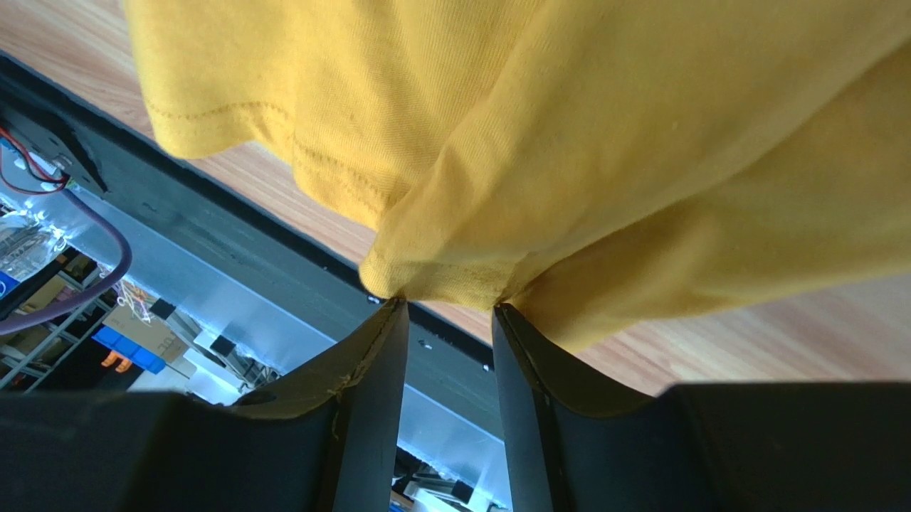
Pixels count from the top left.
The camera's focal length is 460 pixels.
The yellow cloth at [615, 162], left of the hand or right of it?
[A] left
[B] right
[B]
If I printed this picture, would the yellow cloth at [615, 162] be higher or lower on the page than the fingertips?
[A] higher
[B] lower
[A]
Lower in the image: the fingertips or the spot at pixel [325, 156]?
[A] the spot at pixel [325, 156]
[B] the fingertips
[B]
